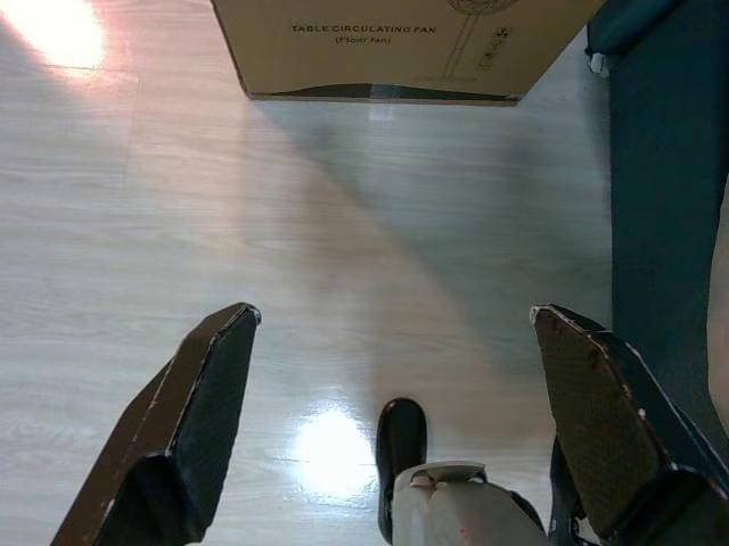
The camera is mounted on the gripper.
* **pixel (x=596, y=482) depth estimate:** 3.2 in.
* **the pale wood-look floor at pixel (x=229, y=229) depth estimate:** 26.1 in.
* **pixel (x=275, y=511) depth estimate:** 23.5 in.
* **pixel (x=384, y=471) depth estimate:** 23.4 in.
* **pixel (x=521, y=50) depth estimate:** 21.4 in.
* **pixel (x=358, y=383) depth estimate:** 24.9 in.
